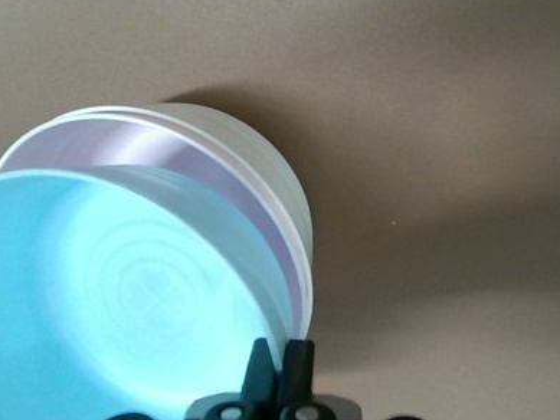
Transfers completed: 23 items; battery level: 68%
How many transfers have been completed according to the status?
The status reports that 23 items have been transferred.

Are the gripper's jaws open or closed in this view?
Nearly or fully closed.

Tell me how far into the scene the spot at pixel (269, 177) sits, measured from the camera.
7.4 inches.

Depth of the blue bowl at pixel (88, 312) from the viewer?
8.1 inches.

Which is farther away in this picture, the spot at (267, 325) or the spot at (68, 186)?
The spot at (68, 186).

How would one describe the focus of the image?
Somewhat soft and slightly blurry.

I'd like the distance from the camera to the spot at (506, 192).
7.6 inches.

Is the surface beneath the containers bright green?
No, it is brownish beige.

